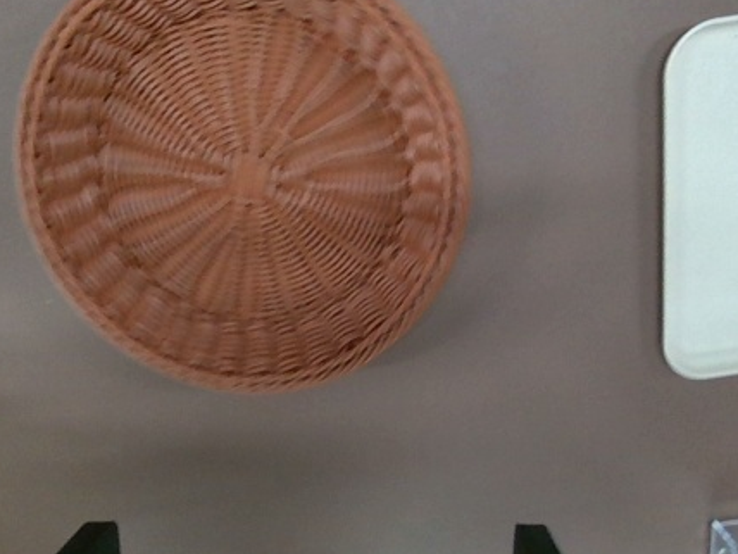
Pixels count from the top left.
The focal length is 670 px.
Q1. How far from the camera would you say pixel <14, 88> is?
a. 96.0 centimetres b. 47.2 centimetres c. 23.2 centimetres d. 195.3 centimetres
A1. b.

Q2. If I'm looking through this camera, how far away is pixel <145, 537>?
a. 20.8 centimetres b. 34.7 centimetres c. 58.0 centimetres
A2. c.

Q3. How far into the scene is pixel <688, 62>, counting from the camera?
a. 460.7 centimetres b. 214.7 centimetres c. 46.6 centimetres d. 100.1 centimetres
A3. c.

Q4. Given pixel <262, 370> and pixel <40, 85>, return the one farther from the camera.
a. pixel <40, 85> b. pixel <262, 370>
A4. b.

